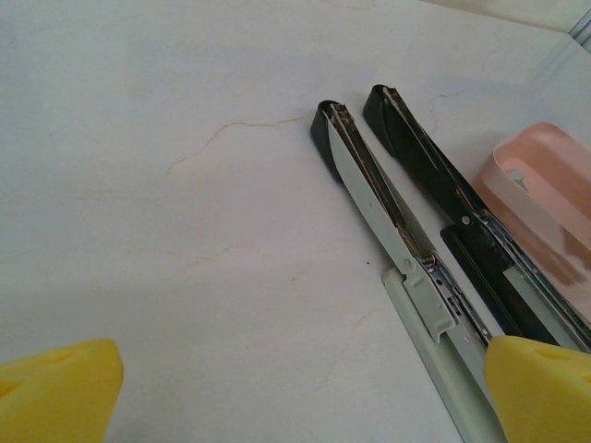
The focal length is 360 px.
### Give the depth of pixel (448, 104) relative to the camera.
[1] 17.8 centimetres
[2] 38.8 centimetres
2

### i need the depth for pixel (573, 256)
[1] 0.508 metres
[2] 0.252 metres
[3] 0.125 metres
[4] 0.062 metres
2

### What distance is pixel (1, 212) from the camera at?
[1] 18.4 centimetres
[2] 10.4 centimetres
1

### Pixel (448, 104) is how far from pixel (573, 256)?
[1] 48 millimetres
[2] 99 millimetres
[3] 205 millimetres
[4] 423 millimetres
3

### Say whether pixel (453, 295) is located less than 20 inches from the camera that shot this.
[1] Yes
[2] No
1

